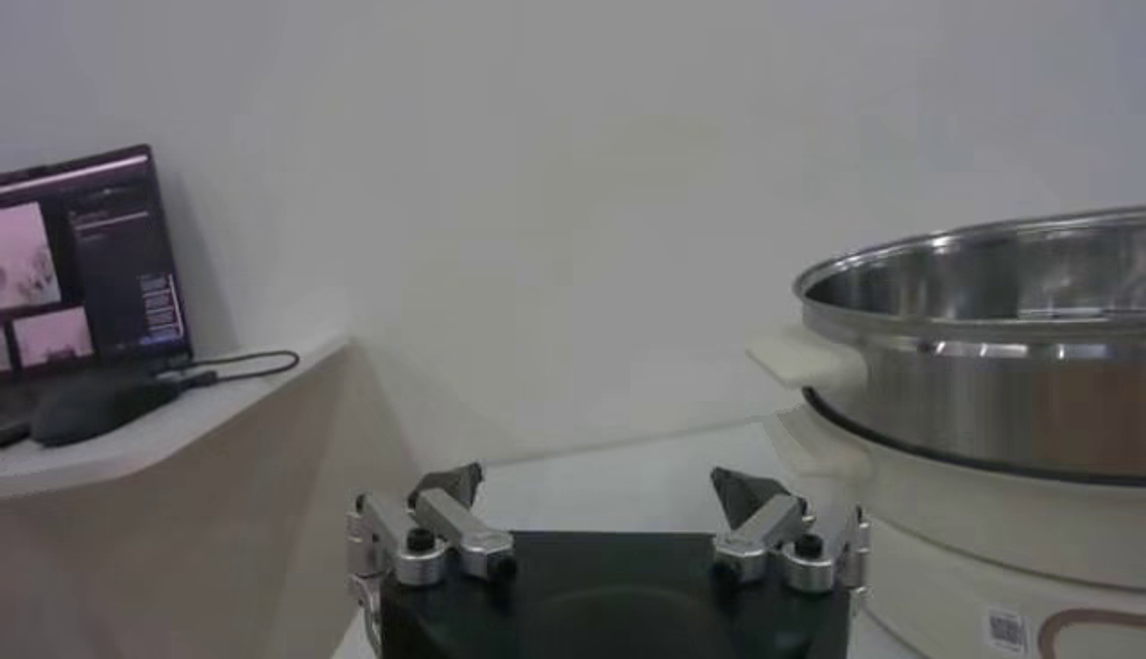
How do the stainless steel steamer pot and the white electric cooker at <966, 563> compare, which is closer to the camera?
the stainless steel steamer pot
